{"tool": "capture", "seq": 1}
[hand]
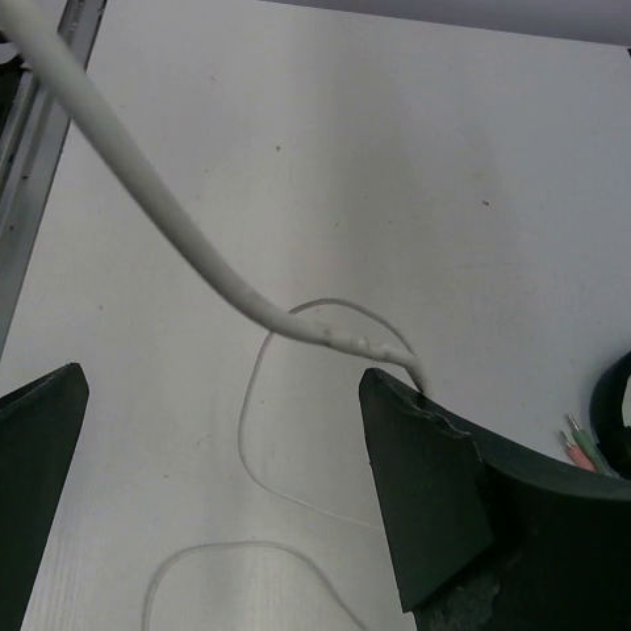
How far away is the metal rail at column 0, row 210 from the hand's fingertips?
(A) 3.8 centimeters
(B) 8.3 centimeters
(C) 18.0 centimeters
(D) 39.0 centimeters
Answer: D
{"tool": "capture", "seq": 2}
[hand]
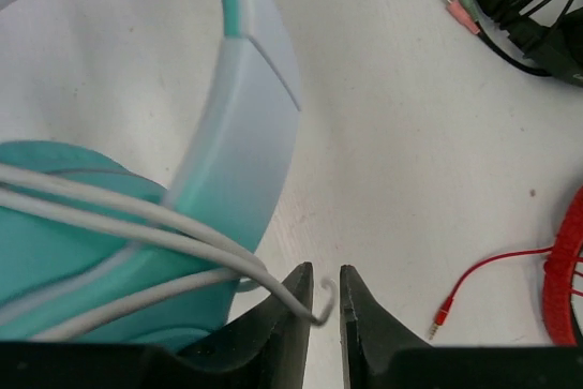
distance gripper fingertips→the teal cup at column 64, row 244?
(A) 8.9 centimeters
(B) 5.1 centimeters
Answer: A
